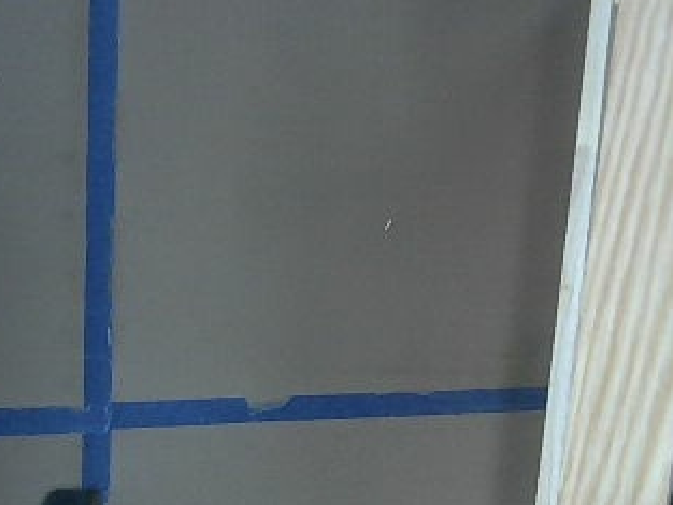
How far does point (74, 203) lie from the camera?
34.2 centimetres

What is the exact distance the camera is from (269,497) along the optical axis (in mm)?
378

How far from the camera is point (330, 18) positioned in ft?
1.176

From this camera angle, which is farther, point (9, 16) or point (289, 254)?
point (289, 254)

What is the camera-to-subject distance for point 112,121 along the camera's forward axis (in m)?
0.342

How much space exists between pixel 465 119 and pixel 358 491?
14.8 cm

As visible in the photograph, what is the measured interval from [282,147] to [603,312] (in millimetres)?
128

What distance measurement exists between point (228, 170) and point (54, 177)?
0.059 meters

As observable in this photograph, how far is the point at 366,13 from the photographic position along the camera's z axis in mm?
362

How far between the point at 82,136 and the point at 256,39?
6.9 cm

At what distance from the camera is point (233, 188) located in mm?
357

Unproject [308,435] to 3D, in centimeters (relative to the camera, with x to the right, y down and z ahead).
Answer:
(-1.1, 6.9, 37.9)

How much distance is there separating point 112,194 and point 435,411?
0.149 meters

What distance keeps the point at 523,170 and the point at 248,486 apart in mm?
159

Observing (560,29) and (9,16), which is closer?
(9,16)

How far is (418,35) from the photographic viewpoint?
1.210ft

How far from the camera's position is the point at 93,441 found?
35.6 centimetres

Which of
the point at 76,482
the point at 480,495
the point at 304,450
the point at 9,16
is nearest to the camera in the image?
the point at 9,16

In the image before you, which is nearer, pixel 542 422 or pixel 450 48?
pixel 450 48

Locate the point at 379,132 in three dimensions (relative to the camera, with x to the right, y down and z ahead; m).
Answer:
(0.016, -0.044, 0.370)

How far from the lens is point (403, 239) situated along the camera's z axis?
37.9 centimetres

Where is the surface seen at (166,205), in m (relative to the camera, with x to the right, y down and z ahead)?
(-0.059, -0.016, 0.351)

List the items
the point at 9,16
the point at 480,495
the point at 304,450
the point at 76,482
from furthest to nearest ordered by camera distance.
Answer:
the point at 480,495
the point at 304,450
the point at 76,482
the point at 9,16
